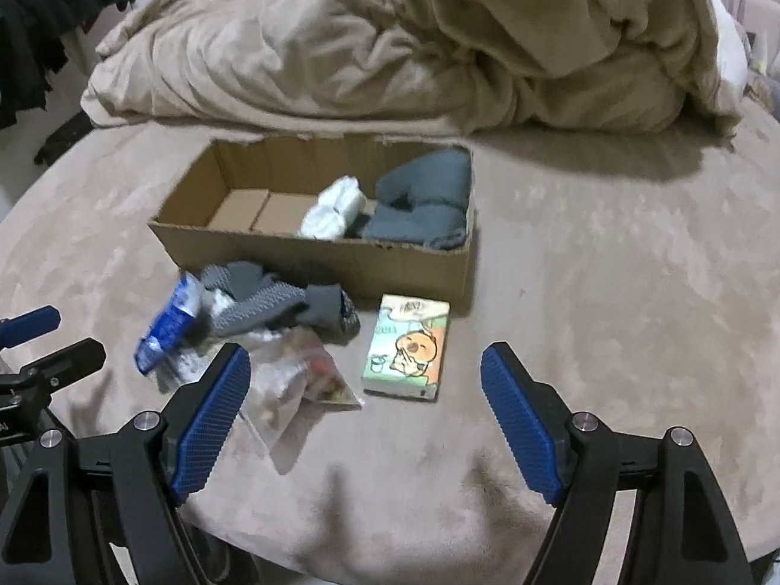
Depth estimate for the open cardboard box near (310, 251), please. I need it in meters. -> About 0.241m.
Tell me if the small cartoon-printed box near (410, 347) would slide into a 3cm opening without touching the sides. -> no
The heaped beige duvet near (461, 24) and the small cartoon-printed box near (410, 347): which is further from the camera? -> I'd go with the heaped beige duvet.
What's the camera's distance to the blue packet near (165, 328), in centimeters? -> I'd estimate 22.0cm.
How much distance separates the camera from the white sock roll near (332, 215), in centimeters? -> Maybe 29.2cm.
